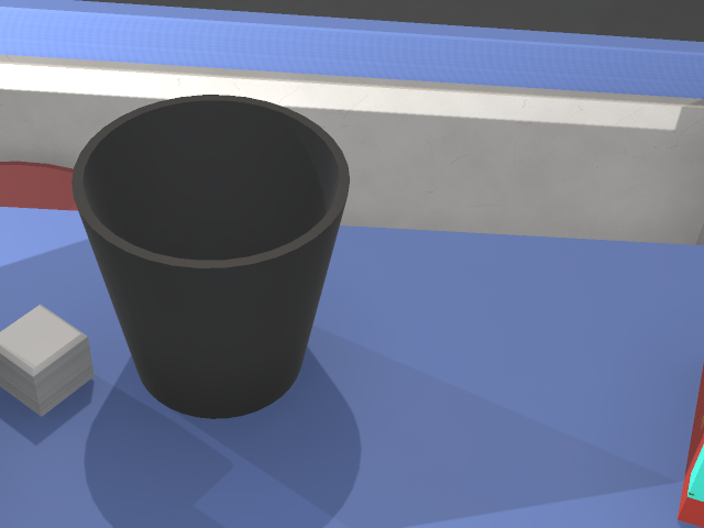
Of the spot at pixel (484,85) and the cube at pixel (40,360), is the latter farther from the camera? Answer yes or no.
No
So is the cup at pixel (212,209) further from the camera than 0.3 m, would you say? Answer yes or no.
Yes
Work out whether the spot at pixel (216,293) or the spot at pixel (546,211) is the more distant one.
The spot at pixel (546,211)
Pick the farther one: the spot at pixel (376,413) or the spot at pixel (493,220).
The spot at pixel (493,220)
Which would the camera see as farther away: the spot at pixel (326,364) or the spot at pixel (235,42)?
The spot at pixel (235,42)
